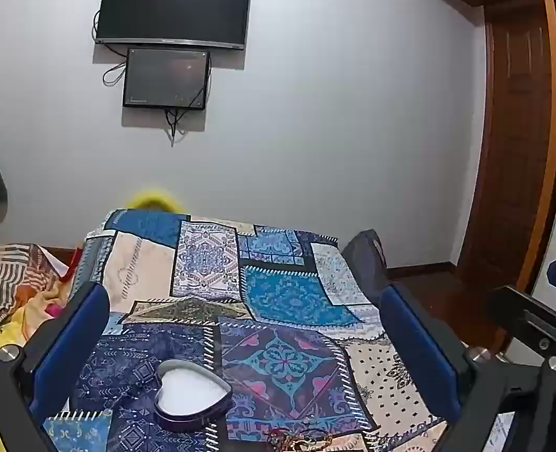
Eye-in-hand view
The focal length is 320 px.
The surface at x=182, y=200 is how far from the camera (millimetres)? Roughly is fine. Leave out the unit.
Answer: 1556
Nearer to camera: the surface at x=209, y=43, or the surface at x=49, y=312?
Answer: surface at x=49, y=312
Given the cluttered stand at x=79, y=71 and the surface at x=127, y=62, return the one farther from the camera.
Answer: Not found.
